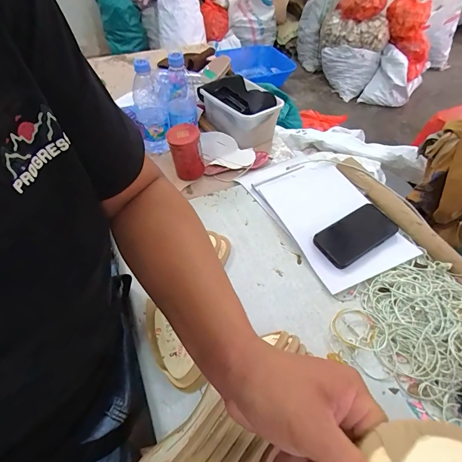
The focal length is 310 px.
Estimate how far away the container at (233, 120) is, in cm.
76.0
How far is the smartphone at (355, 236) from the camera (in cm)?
54.6
